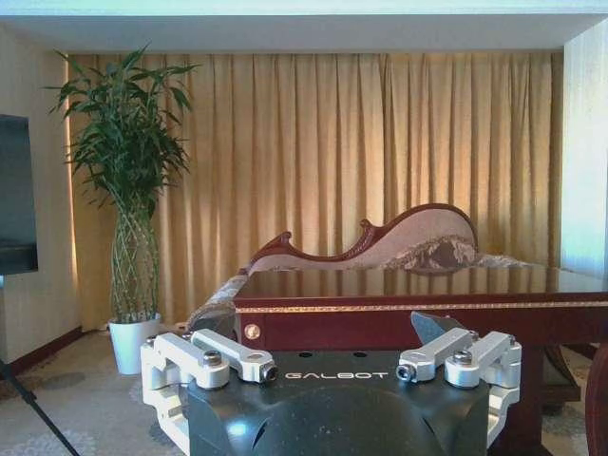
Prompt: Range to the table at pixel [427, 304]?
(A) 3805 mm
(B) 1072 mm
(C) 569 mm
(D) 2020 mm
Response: B

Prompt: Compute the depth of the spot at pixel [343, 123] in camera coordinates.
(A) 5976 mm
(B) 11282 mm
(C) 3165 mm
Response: C

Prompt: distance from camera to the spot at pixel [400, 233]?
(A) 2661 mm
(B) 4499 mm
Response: A

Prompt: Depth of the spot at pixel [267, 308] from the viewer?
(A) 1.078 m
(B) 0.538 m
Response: A

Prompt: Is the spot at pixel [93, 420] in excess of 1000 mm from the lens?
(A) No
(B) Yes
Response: B

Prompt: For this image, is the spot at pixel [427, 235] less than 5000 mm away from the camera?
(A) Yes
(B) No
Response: A

